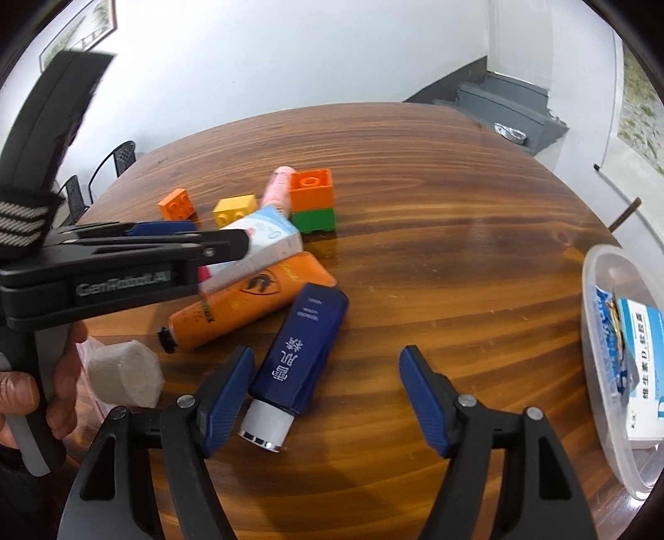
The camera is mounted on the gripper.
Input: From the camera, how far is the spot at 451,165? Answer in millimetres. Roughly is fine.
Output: Maybe 273 millimeters.
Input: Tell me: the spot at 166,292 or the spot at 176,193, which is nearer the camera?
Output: It's the spot at 166,292.
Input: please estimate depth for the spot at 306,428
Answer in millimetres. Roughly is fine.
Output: I'd say 107 millimeters.
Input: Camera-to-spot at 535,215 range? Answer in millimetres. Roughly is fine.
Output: 199 millimeters or so.
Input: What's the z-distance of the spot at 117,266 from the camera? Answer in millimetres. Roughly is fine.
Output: It's 60 millimeters away.
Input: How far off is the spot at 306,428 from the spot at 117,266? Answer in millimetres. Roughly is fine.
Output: 105 millimeters or so.
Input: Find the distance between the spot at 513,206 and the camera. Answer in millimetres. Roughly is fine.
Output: The depth is 209 millimeters.
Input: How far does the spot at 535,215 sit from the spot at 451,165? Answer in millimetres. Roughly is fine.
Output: Looks like 125 millimeters.
